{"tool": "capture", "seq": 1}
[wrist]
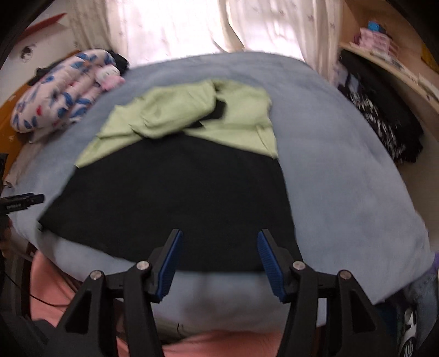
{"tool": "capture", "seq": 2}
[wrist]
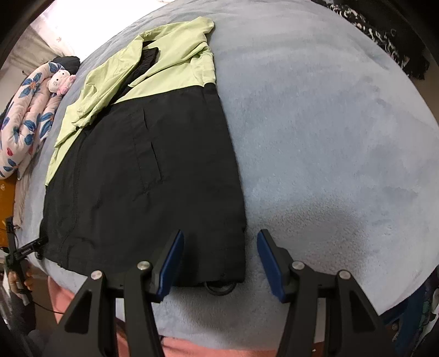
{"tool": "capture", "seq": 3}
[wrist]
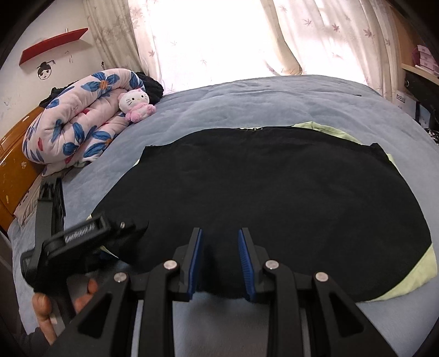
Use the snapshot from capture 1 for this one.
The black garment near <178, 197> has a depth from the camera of 274 mm.
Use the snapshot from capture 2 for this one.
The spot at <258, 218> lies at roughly 129 mm from the camera.
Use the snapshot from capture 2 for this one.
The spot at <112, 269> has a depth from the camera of 146 mm.
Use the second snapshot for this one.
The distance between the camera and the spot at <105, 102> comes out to 245 mm.
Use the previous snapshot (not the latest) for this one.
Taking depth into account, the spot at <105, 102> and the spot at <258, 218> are 345 mm apart.
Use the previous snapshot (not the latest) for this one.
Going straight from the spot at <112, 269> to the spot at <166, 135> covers 168 mm.
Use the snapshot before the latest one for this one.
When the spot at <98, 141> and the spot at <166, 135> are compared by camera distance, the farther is the spot at <98, 141>.
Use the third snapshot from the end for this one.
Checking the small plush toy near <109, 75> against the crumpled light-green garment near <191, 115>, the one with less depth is the crumpled light-green garment.
